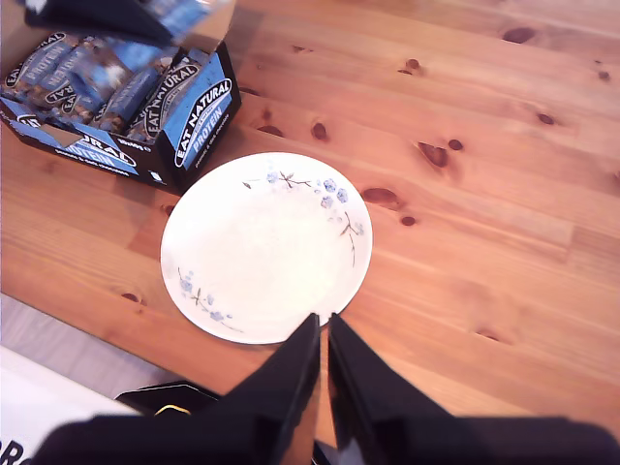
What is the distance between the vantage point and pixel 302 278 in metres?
0.413

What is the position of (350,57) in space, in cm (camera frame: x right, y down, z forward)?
(4.2, -22.4, 55.5)

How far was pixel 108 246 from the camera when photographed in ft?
1.479

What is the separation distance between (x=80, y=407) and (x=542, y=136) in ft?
1.709

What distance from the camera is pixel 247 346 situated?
0.395 meters

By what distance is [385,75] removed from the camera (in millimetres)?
537

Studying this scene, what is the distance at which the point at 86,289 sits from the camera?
0.431m

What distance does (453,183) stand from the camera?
460 millimetres

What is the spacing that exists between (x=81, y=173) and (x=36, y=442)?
0.280 m

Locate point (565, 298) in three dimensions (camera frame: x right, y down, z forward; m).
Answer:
(0.224, 0.058, 0.397)

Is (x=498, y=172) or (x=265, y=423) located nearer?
(x=265, y=423)

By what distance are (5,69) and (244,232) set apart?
325 millimetres

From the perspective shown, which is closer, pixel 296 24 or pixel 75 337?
pixel 296 24

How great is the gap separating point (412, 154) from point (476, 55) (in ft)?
0.567

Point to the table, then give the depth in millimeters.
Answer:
[465,144], 482 millimeters

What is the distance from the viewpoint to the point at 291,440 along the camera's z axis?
0.264ft

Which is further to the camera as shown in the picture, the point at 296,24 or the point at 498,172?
the point at 296,24

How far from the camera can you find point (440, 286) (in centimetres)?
41.0
